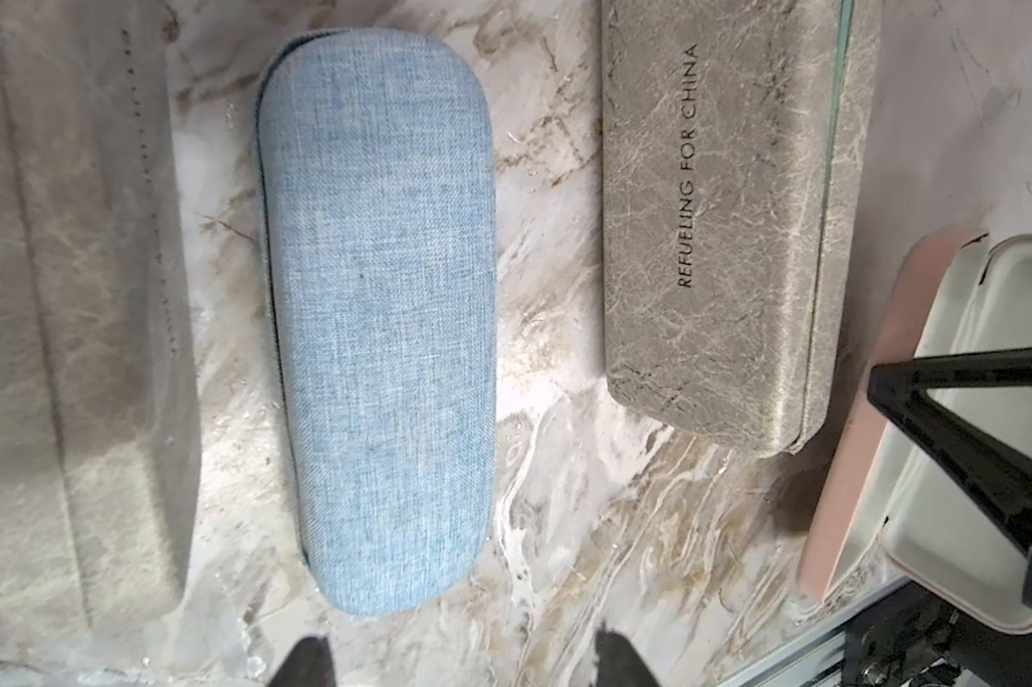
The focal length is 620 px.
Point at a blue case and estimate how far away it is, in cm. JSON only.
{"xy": [369, 101], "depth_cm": 14.6}
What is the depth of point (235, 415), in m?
0.188
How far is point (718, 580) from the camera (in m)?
0.308
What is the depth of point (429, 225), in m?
0.156
